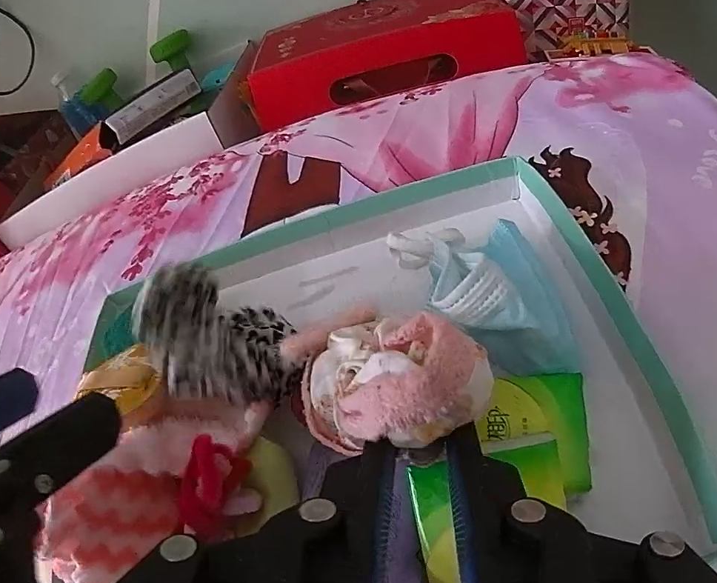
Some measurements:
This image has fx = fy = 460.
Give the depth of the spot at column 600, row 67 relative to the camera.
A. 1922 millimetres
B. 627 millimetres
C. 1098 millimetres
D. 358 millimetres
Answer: D
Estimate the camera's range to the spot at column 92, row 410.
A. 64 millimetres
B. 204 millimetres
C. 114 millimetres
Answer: C
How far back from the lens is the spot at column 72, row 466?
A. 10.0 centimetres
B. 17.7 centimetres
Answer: A
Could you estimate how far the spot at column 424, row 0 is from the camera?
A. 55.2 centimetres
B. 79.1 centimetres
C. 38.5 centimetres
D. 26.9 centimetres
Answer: A
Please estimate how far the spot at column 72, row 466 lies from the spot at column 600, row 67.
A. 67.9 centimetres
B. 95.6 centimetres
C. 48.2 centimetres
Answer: C
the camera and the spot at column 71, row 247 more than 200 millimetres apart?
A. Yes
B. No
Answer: A
